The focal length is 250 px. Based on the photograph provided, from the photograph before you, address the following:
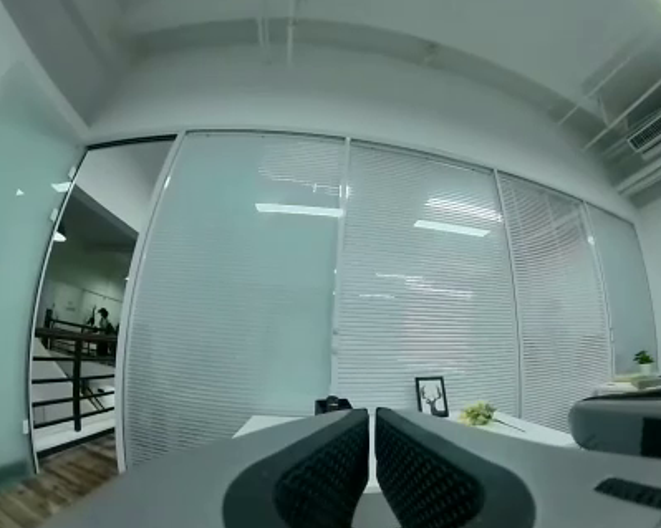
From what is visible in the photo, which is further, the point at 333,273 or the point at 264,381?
the point at 333,273

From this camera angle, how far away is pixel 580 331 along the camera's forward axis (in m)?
1.225

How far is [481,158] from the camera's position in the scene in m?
1.621

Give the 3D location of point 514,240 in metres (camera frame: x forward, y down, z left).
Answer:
(1.410, -0.177, -1.221)

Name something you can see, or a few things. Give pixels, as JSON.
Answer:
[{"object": "open doorway", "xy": [83, 340]}]

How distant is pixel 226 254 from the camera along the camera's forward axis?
130.6cm

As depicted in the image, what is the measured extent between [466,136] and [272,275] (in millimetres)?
1760

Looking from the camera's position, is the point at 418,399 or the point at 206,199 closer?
the point at 418,399

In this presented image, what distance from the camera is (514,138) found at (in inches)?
68.65

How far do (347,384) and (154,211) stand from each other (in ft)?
4.800

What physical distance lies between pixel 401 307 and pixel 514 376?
821mm

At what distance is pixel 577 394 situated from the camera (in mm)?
1078

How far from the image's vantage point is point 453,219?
1.439 meters

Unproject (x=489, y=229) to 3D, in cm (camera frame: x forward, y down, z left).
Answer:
(143.3, -24.5, -102.8)

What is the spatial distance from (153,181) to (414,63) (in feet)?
7.872

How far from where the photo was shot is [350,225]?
1388 millimetres

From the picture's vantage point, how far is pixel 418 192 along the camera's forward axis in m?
1.487

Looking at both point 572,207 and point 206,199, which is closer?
point 206,199
